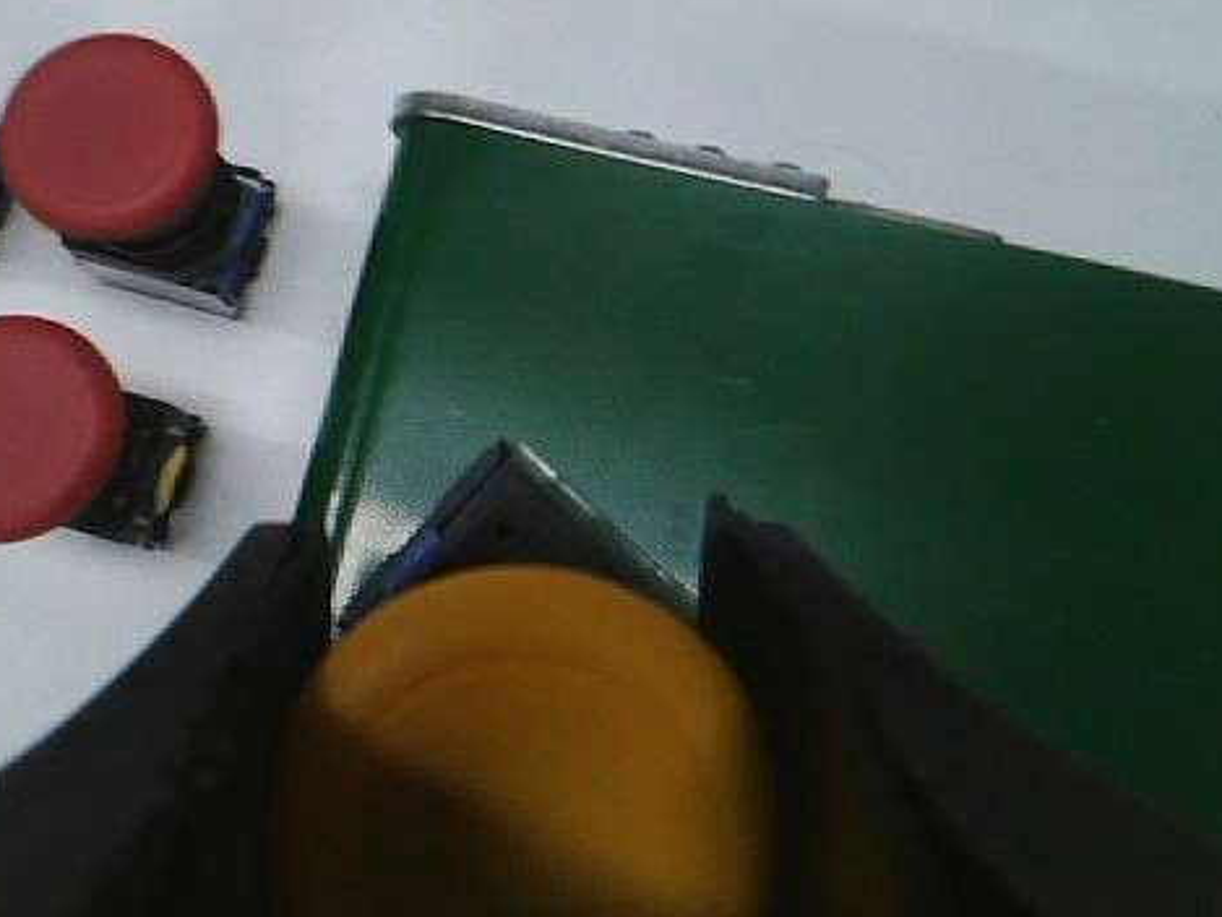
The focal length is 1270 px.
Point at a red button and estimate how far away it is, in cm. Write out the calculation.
Pixel: (6, 415)
Edge pixels: (6, 316), (6, 540)
Size in the image = 540 − 316 = 224 px
Physical size ≈ 3.7 cm
Depth = focal length × physical size / size in the image = 1270 × 3.7 / 224 = 21.0 cm
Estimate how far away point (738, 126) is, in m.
0.309
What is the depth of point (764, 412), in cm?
22.4
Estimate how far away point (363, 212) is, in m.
0.300
